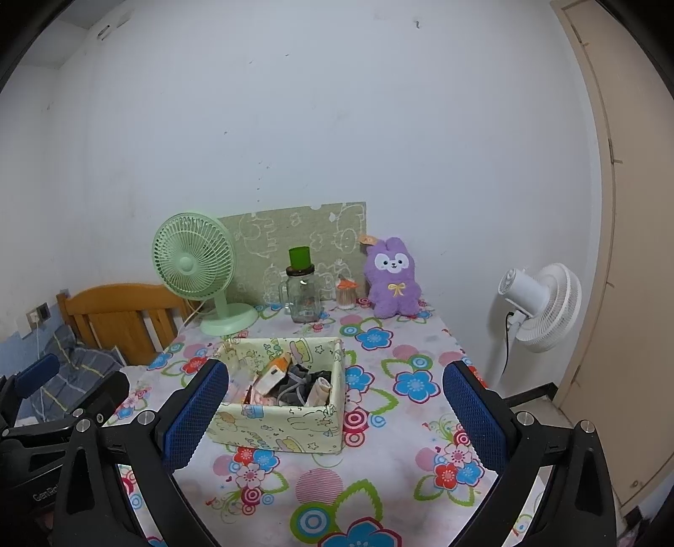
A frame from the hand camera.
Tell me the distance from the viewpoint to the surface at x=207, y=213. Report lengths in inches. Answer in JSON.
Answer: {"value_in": 27.3}
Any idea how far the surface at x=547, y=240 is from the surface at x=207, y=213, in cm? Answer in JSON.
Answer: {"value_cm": 118.4}
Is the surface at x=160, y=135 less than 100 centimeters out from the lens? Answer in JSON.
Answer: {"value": true}
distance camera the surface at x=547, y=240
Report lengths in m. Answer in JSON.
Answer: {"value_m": 0.720}
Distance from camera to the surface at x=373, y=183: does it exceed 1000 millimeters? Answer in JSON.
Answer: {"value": false}
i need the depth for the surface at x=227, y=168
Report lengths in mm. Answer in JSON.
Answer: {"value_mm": 649}
